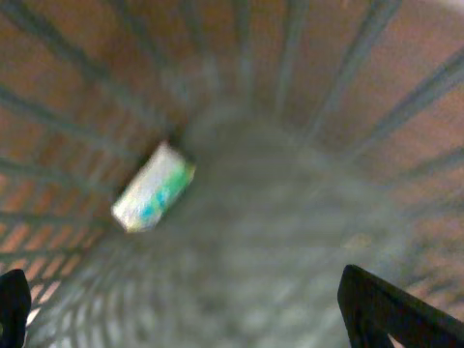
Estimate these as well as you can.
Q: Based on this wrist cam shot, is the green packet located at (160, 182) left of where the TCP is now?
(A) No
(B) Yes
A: B
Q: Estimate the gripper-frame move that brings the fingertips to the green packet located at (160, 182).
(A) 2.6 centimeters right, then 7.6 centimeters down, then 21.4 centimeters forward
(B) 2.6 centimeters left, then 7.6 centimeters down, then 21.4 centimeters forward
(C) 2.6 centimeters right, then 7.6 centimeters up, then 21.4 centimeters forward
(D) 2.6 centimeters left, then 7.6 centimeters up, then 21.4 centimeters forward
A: B
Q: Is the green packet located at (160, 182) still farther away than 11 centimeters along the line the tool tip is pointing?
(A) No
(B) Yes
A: B
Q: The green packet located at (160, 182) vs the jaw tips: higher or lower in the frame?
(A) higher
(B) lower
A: A
